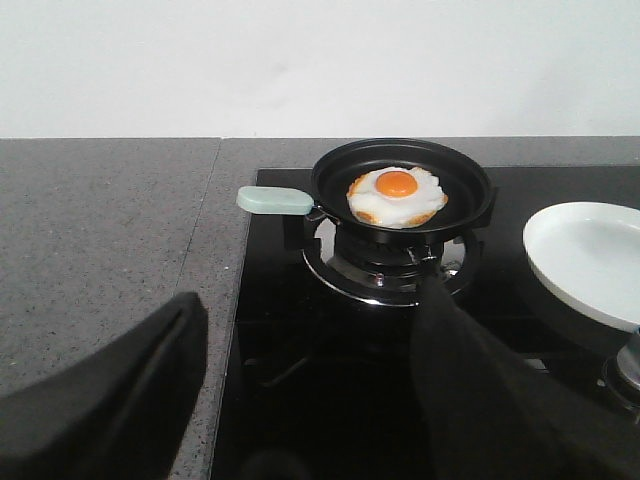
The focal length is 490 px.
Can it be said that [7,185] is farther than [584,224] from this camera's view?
Yes

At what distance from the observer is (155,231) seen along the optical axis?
1.751 ft

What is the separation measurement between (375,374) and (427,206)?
15.5 cm

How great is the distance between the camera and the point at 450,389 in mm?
100

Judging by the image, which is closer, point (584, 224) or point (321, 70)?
point (584, 224)

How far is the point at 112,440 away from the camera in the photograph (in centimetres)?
7.6

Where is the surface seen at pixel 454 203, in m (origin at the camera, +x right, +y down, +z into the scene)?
(0.122, -0.013, 0.448)

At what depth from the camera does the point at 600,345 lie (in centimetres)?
40.3

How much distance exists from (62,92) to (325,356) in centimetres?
53.4

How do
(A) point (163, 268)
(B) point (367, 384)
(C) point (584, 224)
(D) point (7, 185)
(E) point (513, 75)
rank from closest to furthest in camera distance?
1. (B) point (367, 384)
2. (A) point (163, 268)
3. (C) point (584, 224)
4. (D) point (7, 185)
5. (E) point (513, 75)

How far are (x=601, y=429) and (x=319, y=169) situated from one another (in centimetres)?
40.9

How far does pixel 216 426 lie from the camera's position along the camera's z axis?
0.346 metres

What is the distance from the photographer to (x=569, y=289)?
446 millimetres

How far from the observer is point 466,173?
0.467 metres

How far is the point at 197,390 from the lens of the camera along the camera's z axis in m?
0.113

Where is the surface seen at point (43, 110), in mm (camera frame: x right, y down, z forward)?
(-386, -149, 689)

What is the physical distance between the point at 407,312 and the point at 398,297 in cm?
1.5

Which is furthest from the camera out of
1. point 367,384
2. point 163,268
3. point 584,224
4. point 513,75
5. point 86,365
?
point 513,75

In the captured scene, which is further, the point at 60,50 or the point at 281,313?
the point at 60,50

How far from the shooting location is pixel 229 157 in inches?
26.49

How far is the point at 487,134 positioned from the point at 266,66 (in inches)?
13.22

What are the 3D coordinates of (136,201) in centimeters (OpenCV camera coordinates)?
(-21.8, -1.9, 58.2)

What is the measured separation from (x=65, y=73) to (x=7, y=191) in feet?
0.579
